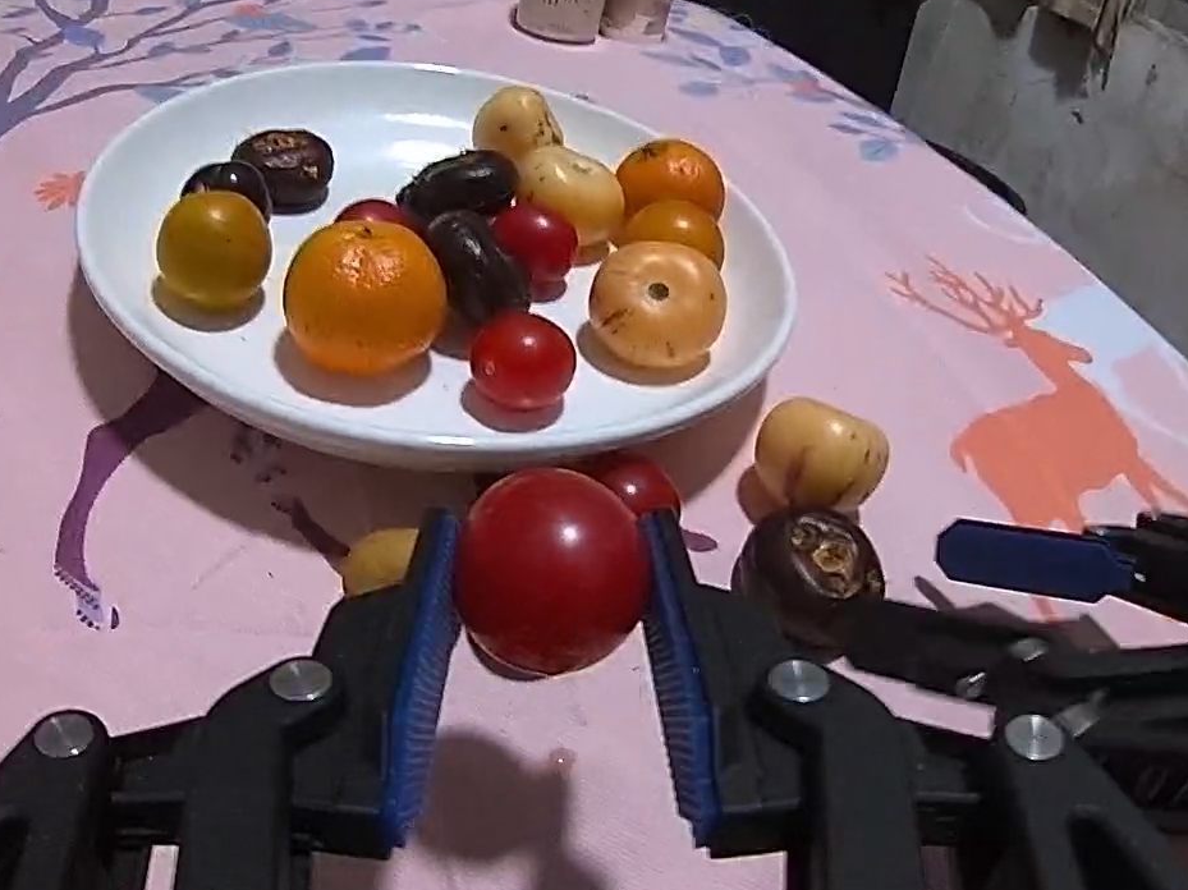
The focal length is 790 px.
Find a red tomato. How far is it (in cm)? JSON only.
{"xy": [554, 562], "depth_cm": 10.4}
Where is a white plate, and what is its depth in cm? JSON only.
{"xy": [390, 118], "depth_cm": 35.9}
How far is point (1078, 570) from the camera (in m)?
0.171
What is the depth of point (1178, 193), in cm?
110.7
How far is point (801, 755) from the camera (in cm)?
6.9
